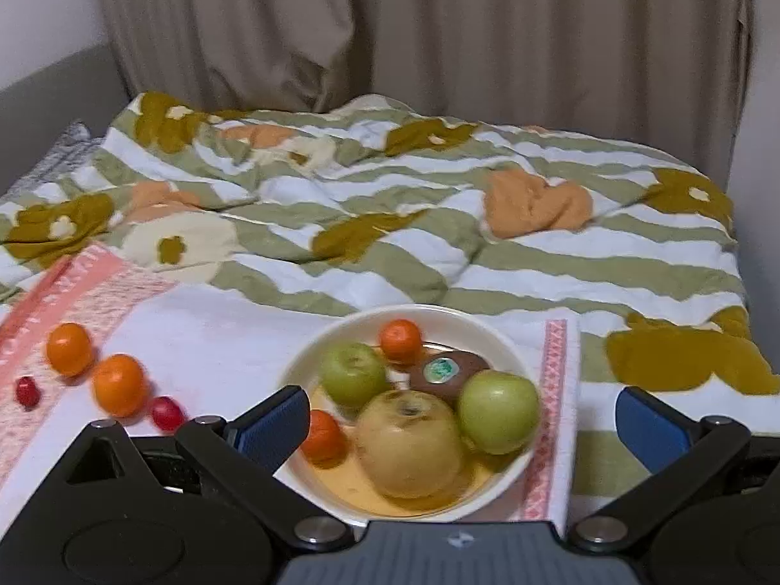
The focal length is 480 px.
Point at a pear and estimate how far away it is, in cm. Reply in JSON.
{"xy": [410, 443], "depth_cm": 27.3}
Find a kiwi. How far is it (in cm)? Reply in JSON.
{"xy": [449, 373], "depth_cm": 33.2}
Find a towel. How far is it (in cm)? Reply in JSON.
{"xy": [213, 332], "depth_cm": 43.0}
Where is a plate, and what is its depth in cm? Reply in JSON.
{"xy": [504, 343], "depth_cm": 37.3}
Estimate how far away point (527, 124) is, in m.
1.395
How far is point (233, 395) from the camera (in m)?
0.371
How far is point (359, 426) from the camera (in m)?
0.294
